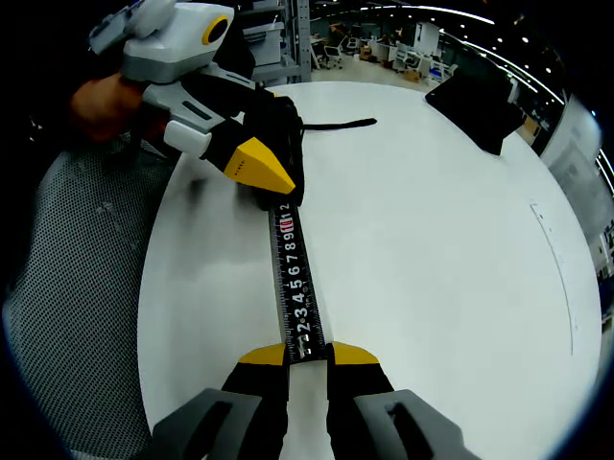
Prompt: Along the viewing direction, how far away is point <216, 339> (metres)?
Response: 0.131

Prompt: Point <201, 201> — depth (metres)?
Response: 0.197

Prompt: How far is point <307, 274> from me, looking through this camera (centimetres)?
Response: 12.7

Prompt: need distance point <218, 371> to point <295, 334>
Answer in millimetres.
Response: 74

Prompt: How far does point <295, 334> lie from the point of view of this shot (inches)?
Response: 4.3

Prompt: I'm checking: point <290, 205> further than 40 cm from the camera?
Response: no

